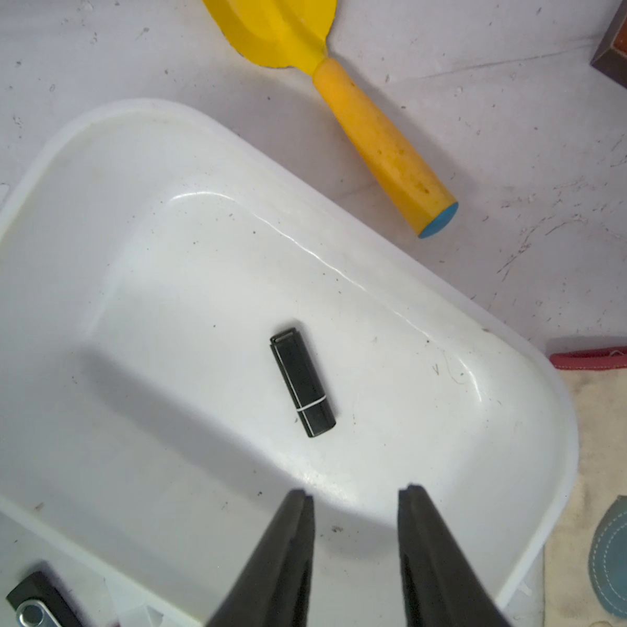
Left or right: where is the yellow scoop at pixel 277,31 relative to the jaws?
left
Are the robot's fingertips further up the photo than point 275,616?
yes
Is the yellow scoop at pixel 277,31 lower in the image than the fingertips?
no
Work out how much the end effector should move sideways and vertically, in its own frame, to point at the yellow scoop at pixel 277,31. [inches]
left by 1.7, then up by 5.0
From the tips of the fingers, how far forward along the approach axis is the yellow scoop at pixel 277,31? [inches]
6.6
